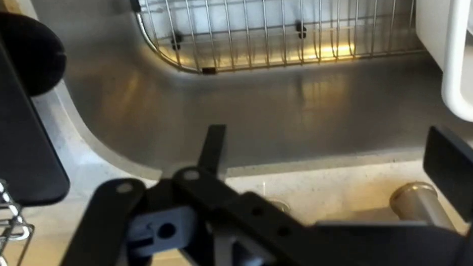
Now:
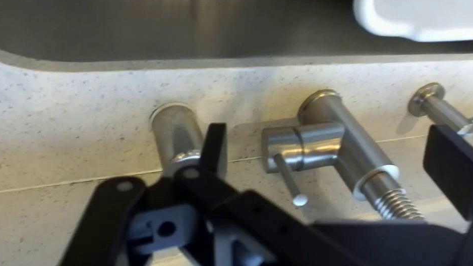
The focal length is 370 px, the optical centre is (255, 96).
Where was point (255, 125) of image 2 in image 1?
[347, 214]
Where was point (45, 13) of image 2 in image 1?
[178, 125]
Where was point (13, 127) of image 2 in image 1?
hidden
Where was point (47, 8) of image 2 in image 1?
[180, 119]
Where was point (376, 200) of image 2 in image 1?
out of view
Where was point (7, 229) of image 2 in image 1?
out of view
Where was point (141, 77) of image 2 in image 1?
[240, 181]
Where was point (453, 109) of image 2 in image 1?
out of view
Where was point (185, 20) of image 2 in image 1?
[282, 119]
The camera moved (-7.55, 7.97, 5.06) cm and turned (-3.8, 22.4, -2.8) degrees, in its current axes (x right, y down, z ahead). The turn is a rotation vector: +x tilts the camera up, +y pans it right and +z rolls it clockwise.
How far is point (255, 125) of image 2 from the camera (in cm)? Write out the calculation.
Match in image 1: (347, 214)
Lens distortion: small
With the camera's turn undone = (347, 214) rotated by (3.8, -22.4, 2.8) degrees = (195, 186)
Parallax in y = 186 − 125 = 61 px
Pixels from centre = 186 − 96 = 90 px
Depth = (focal length × move down − pixels from centre × move ahead) / parallax = (370 × 7.97 − 90 × 5.06) / 61 = (2948.9 − 455.4) / 61 = 2493.5 / 61 = 40.9 cm
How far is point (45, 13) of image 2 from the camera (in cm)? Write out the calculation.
Match in image 1: (178, 125)
Lens distortion: small
With the camera's turn undone = (178, 125) rotated by (3.8, -22.4, 2.8) degrees = (3, 95)
Parallax in y = 95 − 13 = 82 px
Pixels from centre = 95 − 96 = -1 px
Depth = (focal length × move down − pixels from centre × move ahead) / parallax = (370 × 7.97 − (-1) × 5.06) / 82 = (2948.9 − (-5.06)) / 82 = 2953.96 / 82 = 36.0 cm
